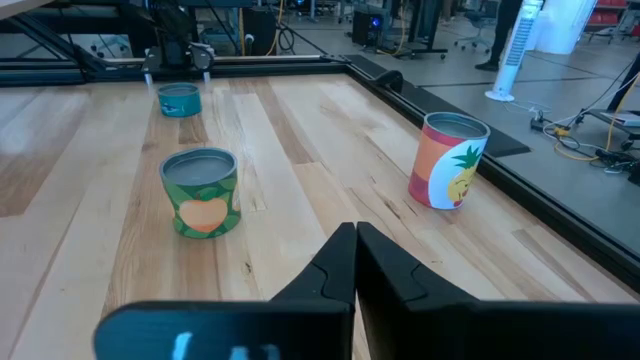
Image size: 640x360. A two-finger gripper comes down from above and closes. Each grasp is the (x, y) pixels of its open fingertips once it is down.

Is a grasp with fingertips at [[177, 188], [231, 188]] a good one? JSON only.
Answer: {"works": false, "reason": "too_narrow"}

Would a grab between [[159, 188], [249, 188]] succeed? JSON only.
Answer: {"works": true}

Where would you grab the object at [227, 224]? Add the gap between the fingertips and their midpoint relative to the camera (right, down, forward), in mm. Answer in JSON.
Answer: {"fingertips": [[153, 203], [251, 186]], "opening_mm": 87, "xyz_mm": [-108, 10, 299]}

